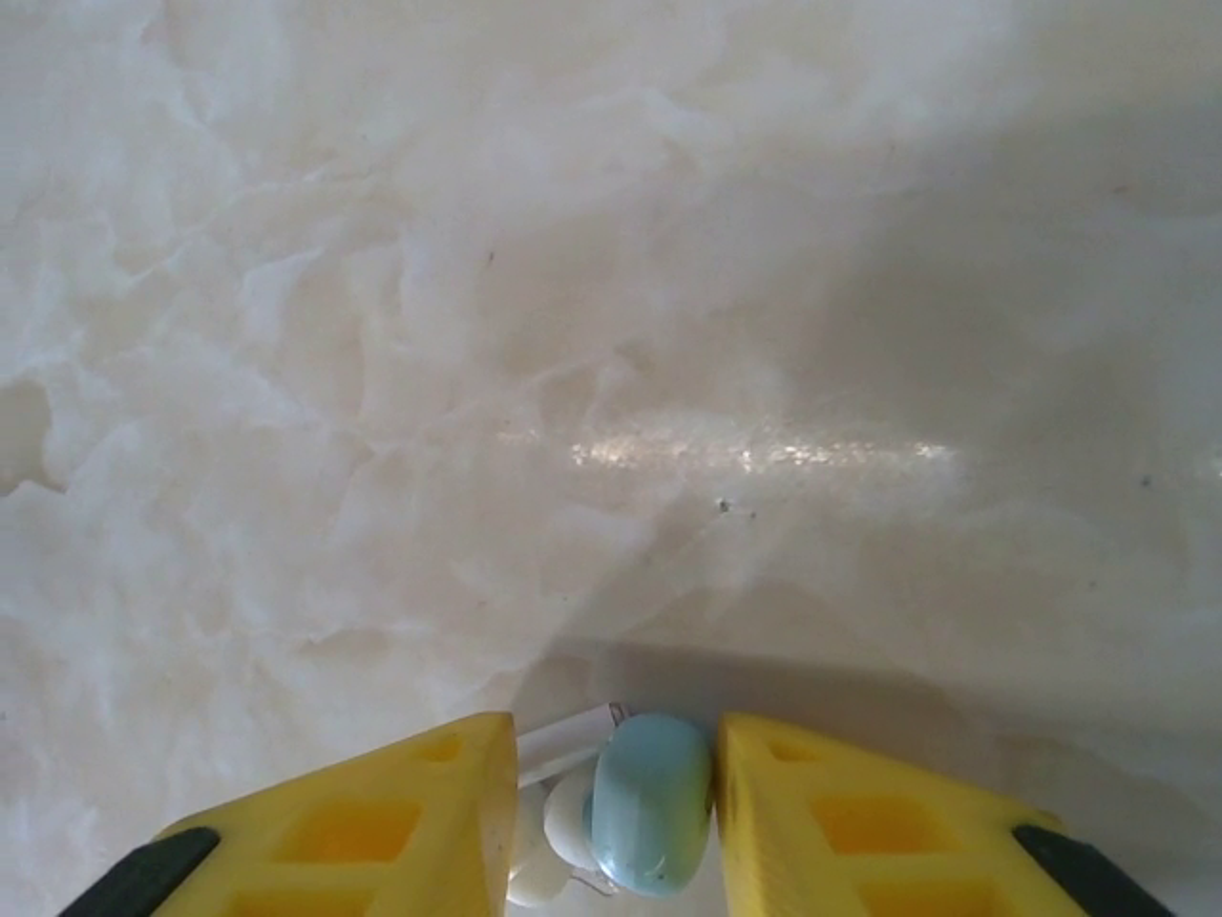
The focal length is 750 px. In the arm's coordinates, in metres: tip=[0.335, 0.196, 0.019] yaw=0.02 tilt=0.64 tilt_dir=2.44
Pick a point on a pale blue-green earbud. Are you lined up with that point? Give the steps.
Pale blue-green earbud: pixel (650, 830)
Going straight down, the gripper lands at: (616, 750)
Error right in the image: about 0.006 m
Error up in the image: about -0.006 m
Image right, in the arm's axes = (cos(yaw), sin(yaw)) = (cos(0.02), sin(0.02)) = (1.000, 0.020)
Image up, in the arm's axes = (-sin(yaw), cos(yaw)) = (-0.020, 1.000)
Move = error right * image right + error up * image up = 0.006 * (1.000, 0.020) + (-0.006) * (-0.020, 1.000) = (0.006, -0.006) m
Goal = tip + move = (0.335, 0.196) + (0.006, -0.006) = (0.341, 0.190) m
Distance to move = sqrt(0.006^2 + (-0.006)^2) = 0.008 m
Lined up (within 0.02 m)? 0.008 < 0.02, so yes
